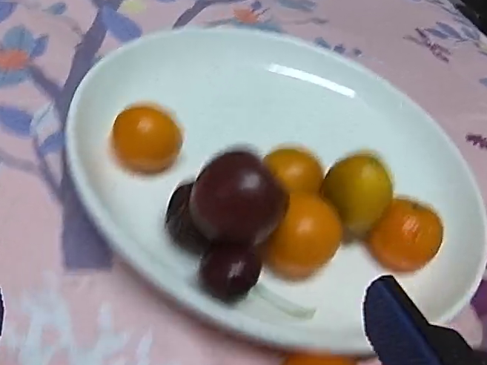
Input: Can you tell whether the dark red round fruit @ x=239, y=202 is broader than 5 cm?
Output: No
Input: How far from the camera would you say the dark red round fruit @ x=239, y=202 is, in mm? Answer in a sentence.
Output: The dark red round fruit @ x=239, y=202 sits 171 mm from the camera.
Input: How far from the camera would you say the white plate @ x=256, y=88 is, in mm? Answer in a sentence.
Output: The white plate @ x=256, y=88 is at a depth of 326 mm.
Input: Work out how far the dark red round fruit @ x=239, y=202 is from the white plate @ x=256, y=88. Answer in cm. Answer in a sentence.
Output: distance from the dark red round fruit @ x=239, y=202 to the white plate @ x=256, y=88 is roughly 17.1 cm
